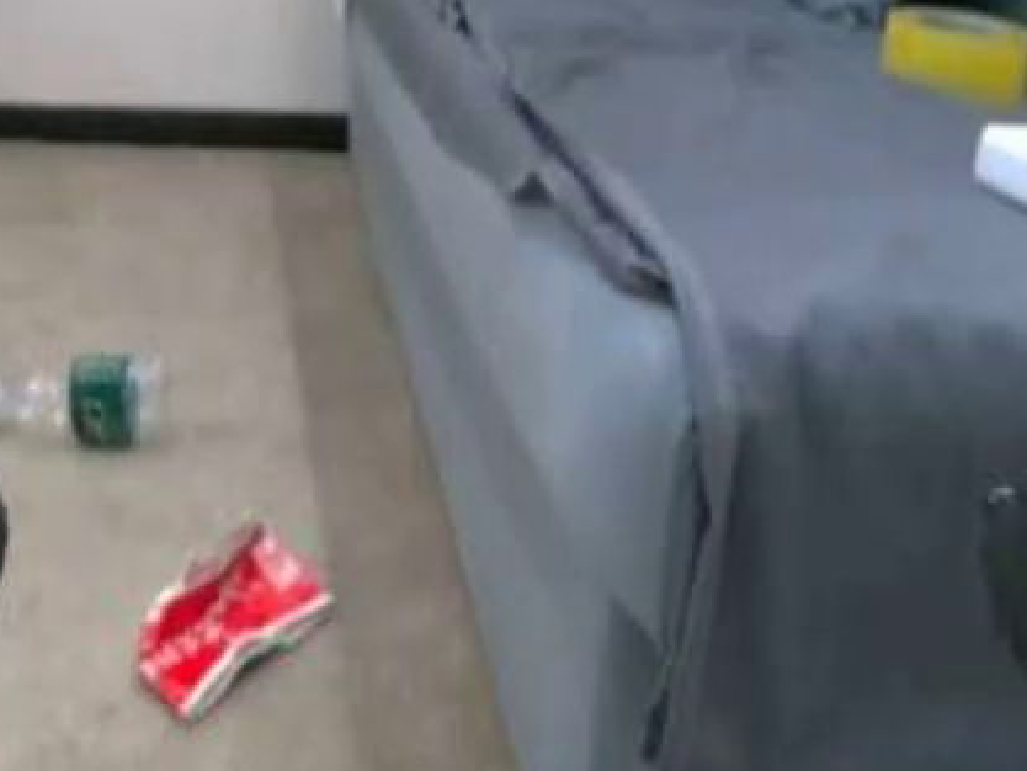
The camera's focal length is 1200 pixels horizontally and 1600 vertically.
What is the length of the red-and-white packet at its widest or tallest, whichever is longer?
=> About 0.16 metres.
